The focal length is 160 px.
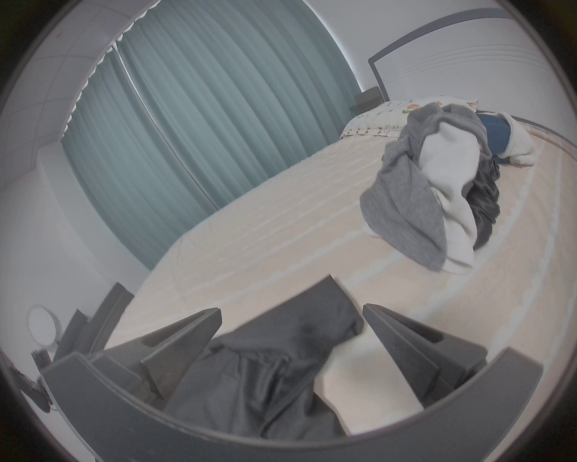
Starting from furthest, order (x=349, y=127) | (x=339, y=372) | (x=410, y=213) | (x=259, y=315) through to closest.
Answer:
(x=349, y=127)
(x=259, y=315)
(x=410, y=213)
(x=339, y=372)

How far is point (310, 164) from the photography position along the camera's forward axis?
2.555 ft

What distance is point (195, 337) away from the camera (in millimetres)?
61

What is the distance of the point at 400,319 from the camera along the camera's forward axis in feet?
0.21

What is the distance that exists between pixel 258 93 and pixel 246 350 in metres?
1.50

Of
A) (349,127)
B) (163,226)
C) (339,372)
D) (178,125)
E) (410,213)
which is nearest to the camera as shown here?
(339,372)

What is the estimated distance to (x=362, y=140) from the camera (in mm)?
664

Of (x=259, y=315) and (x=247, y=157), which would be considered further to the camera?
(x=247, y=157)

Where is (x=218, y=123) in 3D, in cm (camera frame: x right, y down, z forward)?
(-58.0, -89.9, 107.0)

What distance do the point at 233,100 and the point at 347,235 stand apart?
4.585 ft

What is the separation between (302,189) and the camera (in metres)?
0.53

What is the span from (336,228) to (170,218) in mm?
1848

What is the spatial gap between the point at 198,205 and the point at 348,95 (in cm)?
174.7

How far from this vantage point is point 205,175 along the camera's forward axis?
129.1 centimetres

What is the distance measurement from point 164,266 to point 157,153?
1.13 metres

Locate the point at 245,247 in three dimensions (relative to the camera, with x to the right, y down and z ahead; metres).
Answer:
(-0.111, 0.042, 0.404)

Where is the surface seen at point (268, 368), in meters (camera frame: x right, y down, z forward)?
(-0.021, 0.149, 0.136)

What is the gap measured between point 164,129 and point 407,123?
5.621 ft

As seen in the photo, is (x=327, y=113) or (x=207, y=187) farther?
(x=207, y=187)

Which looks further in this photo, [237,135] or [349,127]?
[237,135]

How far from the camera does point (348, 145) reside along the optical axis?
2.337 feet

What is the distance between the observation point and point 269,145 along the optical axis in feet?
3.98

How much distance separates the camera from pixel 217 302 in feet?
0.92
